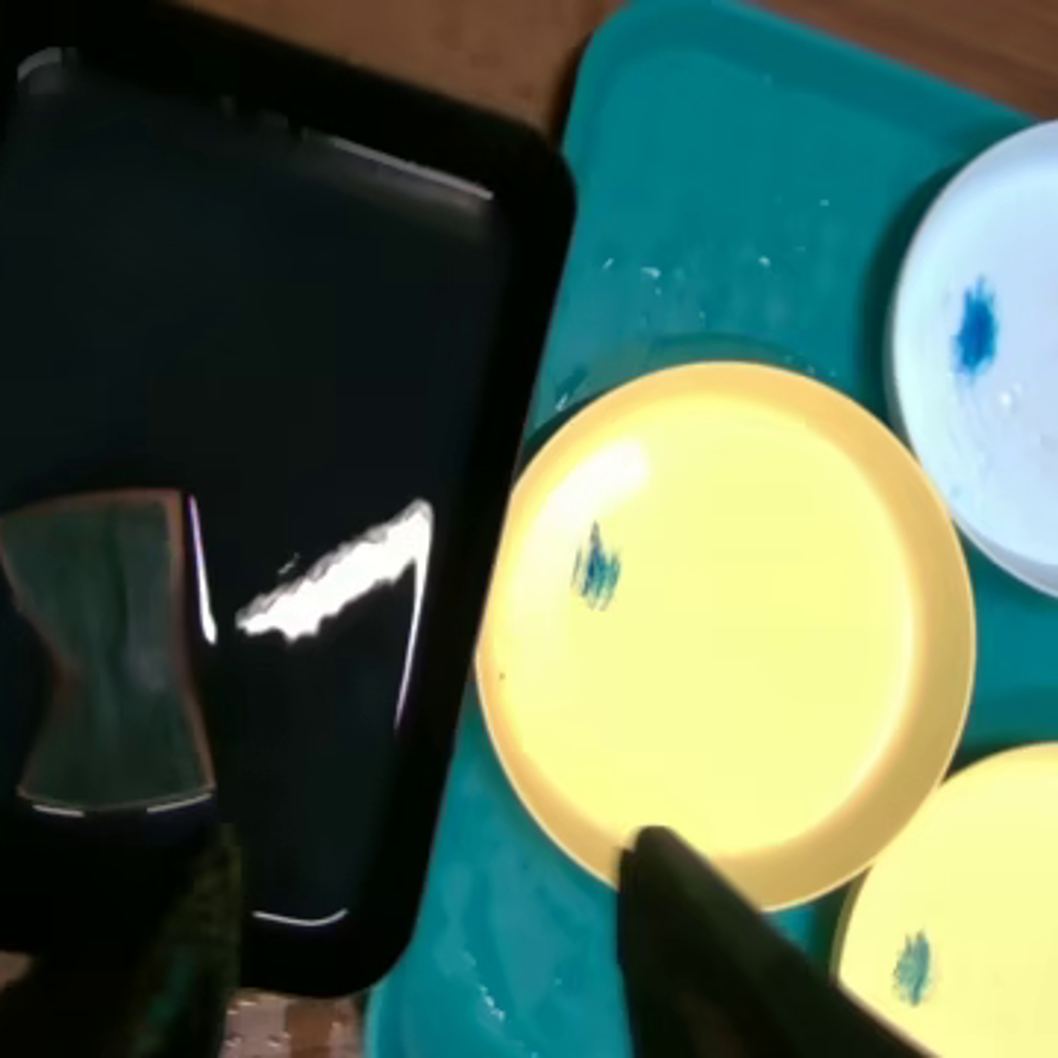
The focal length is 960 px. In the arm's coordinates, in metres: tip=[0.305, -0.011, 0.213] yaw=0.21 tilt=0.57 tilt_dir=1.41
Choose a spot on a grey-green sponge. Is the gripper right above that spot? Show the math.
Grey-green sponge: at (104, 653)
Where the gripper would land: (270, 683)
Offset right in the image ≈ -0.049 m
Offset up in the image ≈ 0.009 m
Image right, in the arm's axes = (cos(yaw), sin(yaw)) = (cos(0.21), sin(0.21)) = (0.978, 0.208)
Image up, in the arm's axes = (-sin(yaw), cos(yaw)) = (-0.208, 0.978)
Move = offset right * image right + offset up * image up = -0.049 * (0.978, 0.208) + 0.009 * (-0.208, 0.978) = (-0.050, -0.001) m
New position = tip + move = (0.305, -0.011) + (-0.050, -0.001) = (0.255, -0.012) m
Length of the move = sqrt((-0.050)^2 + (-0.001)^2) = 0.050 m
Lined up (within 0.02 m)? 0.050 >= 0.02, so no
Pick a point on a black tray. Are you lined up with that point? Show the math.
Black tray: at (224, 324)
Where the gripper would land: (270, 683)
Offset right in the image ≈ -0.017 m
Offset up in the image ≈ 0.115 m
Image right, in the arm's axes = (cos(yaw), sin(yaw)) = (cos(0.21), sin(0.21)) = (0.978, 0.208)
Image up, in the arm's axes = (-sin(yaw), cos(yaw)) = (-0.208, 0.978)
Move = offset right * image right + offset up * image up = -0.017 * (0.978, 0.208) + 0.115 * (-0.208, 0.978) = (-0.041, 0.109) m
New position = tip + move = (0.305, -0.011) + (-0.041, 0.109) = (0.264, 0.098) m
Length of the move = sqrt((-0.041)^2 + 0.109^2) = 0.116 m
Lined up (within 0.02 m)? 0.116 >= 0.02, so no
